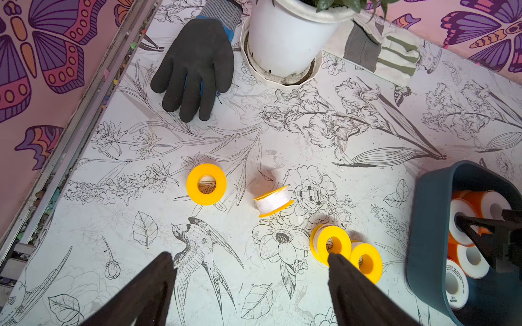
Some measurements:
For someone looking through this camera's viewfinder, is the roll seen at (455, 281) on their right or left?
Right
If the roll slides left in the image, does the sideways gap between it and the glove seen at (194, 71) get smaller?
Yes
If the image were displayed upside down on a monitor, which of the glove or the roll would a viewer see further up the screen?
The roll
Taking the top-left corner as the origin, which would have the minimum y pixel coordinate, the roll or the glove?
The glove
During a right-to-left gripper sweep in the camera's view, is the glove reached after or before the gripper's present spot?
After
